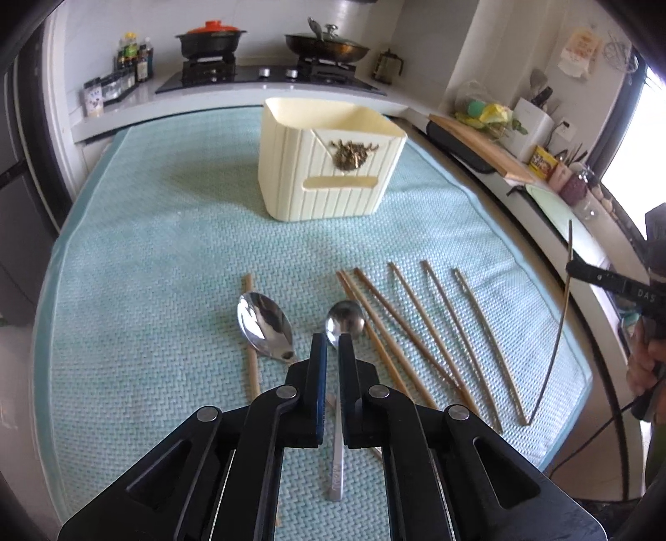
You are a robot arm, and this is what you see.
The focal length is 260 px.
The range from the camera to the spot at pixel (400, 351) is 0.219m.
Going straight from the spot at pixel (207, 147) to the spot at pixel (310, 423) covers 0.462m.
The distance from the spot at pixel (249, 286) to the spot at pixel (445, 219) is 0.320m.
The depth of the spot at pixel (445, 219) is 0.384m.
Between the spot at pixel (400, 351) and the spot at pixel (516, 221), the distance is 0.499m.
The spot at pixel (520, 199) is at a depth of 0.418m.
